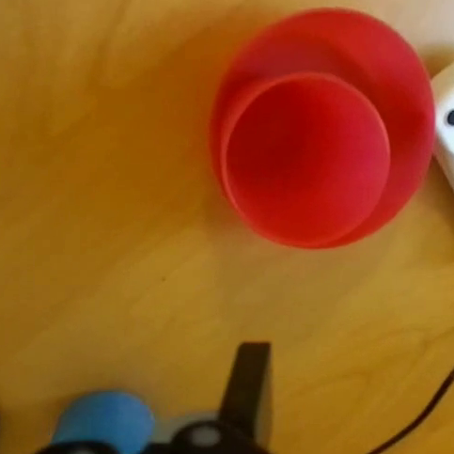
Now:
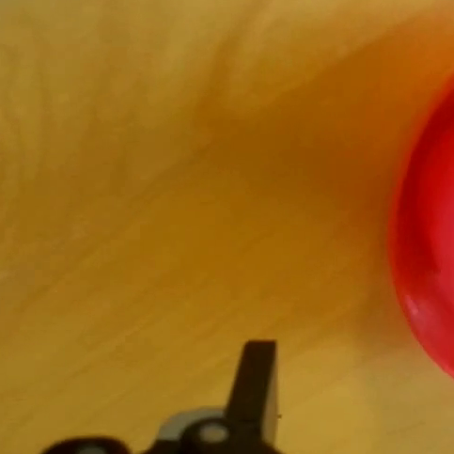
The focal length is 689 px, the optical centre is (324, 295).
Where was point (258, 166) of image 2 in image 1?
[130, 118]
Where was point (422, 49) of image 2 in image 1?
[222, 40]
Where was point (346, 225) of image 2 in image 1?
[190, 151]
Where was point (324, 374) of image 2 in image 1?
[189, 249]
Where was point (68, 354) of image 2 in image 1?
[20, 249]
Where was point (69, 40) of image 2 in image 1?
[2, 49]
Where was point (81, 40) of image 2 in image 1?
[10, 48]
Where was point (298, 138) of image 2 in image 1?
[153, 99]
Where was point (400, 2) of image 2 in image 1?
[205, 13]
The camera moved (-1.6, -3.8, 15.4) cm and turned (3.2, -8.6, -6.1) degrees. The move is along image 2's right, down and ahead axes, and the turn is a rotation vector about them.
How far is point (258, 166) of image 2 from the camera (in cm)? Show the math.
Match in image 1: (130, 118)
Lens distortion: small
Corrected for the turn = (130, 118) rotated by (-3.2, 8.6, 6.1) degrees = (256, 149)
Parallax in y = 149 - 166 = -17 px
Pixels from centre = 149 - 295 = -146 px
Depth = (focal length * move down - pixels from centre * move ahead) / parallax = (689 * (-3.8) - (-146) * 15.4) / (-17) = (-2618.2 - (-2248.4)) / (-17) = -369.8 / (-17) = 21.8 cm
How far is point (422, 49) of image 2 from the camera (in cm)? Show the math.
Match in image 1: (222, 40)
Lens distortion: small
Corrected for the turn = (222, 40) rotated by (-3.2, 8.6, 6.1) degrees = (352, 81)
Parallax in x = 352 - 422 = -70 px
Pixels from centre = 352 - 324 = 28 px
Depth = (focal length * move right - pixels from centre * move ahead) / parallax = (689 * (-1.6) - 28 * 15.4) / (-70) = (-1102.4 - 431.2) / (-70) = -1533.6 / (-70) = 21.9 cm
